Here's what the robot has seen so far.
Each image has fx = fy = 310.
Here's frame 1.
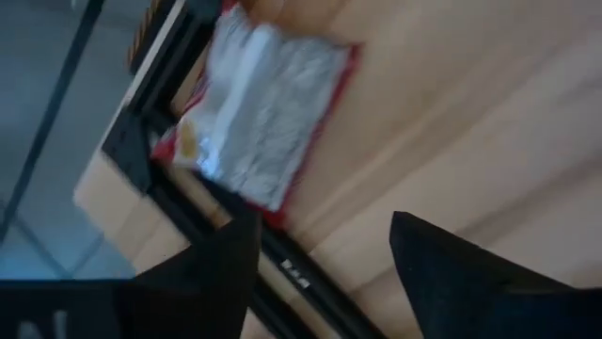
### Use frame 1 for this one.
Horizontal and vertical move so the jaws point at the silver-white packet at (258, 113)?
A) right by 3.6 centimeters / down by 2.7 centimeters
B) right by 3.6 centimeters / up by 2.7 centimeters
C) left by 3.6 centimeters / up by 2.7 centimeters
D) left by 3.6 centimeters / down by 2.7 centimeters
C

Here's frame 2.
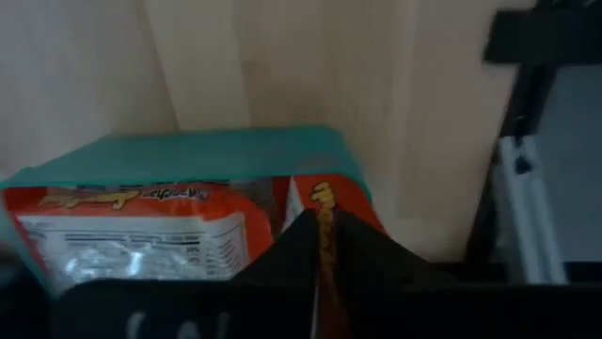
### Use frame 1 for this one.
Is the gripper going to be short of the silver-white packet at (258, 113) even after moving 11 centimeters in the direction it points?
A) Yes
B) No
B

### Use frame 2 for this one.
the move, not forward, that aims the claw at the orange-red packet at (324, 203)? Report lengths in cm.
Left by 0.3 centimeters / up by 0.9 centimeters

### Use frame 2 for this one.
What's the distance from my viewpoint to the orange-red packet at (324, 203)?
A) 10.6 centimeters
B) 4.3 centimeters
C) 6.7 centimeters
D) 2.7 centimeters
A

